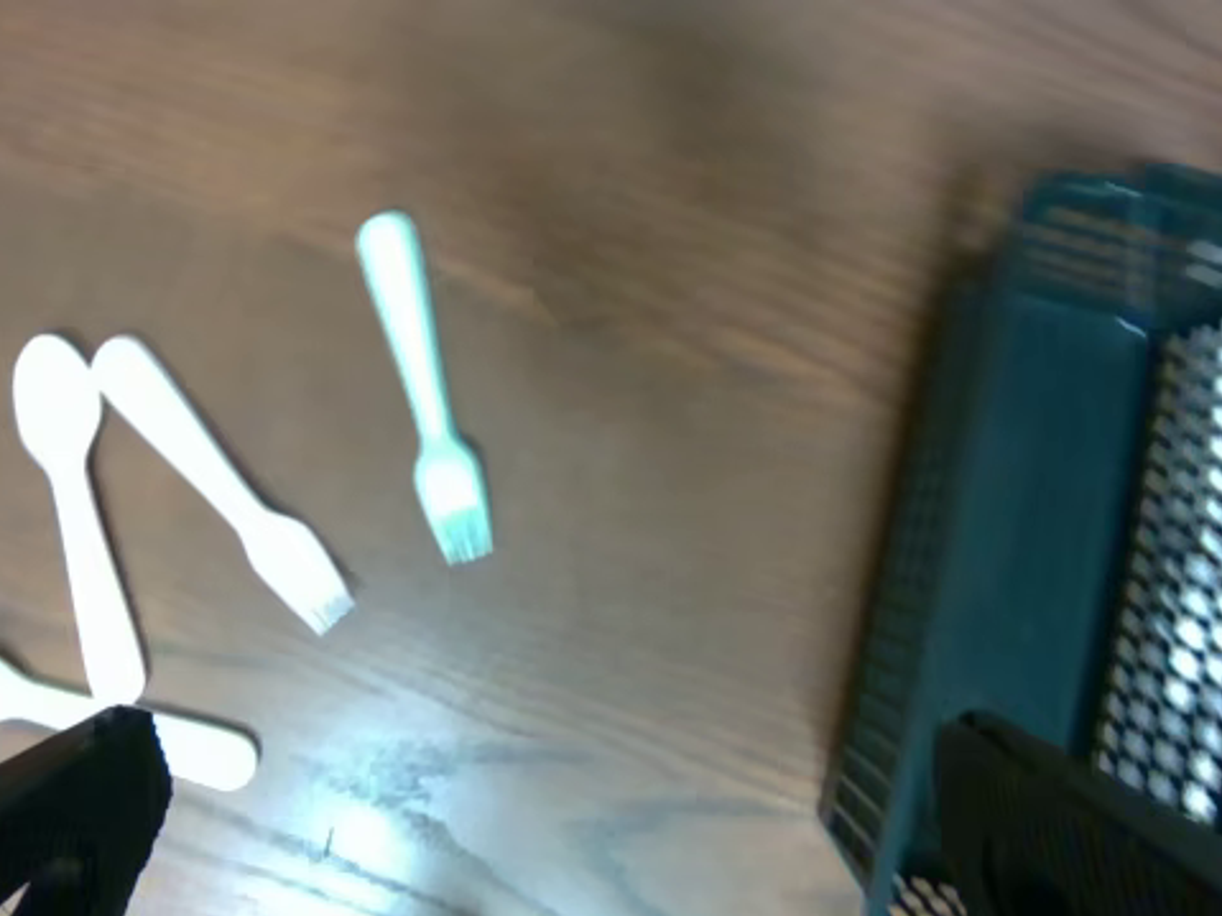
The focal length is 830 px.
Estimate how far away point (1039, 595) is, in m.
0.37
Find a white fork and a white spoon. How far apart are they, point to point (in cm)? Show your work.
White fork: pixel (450, 488), depth ≈ 36.4 cm
White spoon: pixel (54, 386), depth ≈ 36.4 cm
Gap in the image plane ≈ 18.1 cm
Depth gap = 36.4 - 36.4 = 0.0 cm
Distance = √(gap in the image plane² + depth gap²) = √(18.1² + 0.0²) = 18.1 cm
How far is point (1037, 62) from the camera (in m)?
0.39
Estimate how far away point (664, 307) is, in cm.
38.0
